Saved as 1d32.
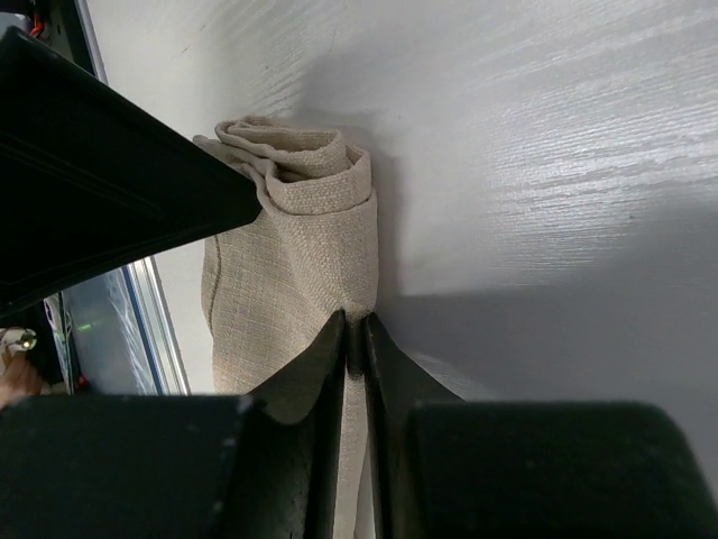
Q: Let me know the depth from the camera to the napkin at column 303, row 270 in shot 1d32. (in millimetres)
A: It's about 141 millimeters away.
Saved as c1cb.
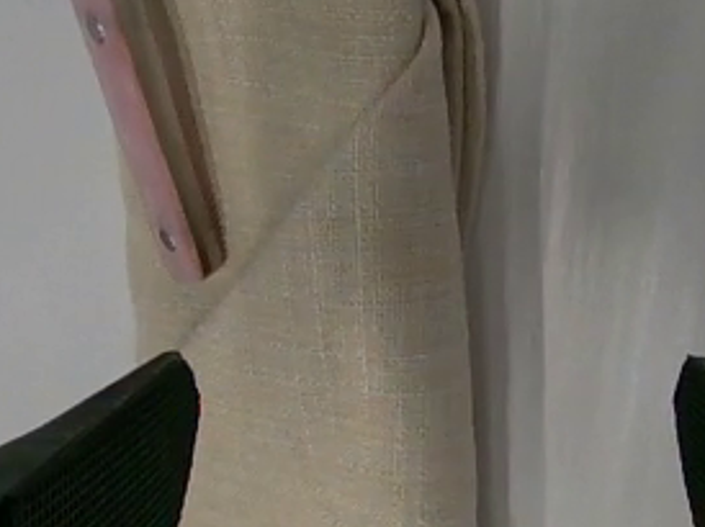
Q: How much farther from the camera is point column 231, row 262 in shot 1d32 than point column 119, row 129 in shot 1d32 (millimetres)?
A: by 63 millimeters
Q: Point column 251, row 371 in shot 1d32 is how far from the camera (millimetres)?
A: Looks like 182 millimeters.
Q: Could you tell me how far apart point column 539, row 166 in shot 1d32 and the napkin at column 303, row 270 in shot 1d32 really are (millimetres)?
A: I get 76 millimeters.
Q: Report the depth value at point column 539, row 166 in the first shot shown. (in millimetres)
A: Looks like 96 millimeters.
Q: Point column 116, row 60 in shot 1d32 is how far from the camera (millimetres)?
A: Approximately 265 millimeters.
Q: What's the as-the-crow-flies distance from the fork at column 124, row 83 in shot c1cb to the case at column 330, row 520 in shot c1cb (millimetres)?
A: Looks like 99 millimeters.
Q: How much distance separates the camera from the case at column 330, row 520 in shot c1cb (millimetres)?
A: 211 millimeters from the camera.
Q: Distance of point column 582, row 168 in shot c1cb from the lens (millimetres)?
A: That's 180 millimeters.
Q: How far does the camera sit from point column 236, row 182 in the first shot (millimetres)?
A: Around 143 millimeters.
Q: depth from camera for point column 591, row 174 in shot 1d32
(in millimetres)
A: It's roughly 88 millimeters from the lens.
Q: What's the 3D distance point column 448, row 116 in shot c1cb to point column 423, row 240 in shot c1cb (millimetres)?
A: I get 23 millimeters.
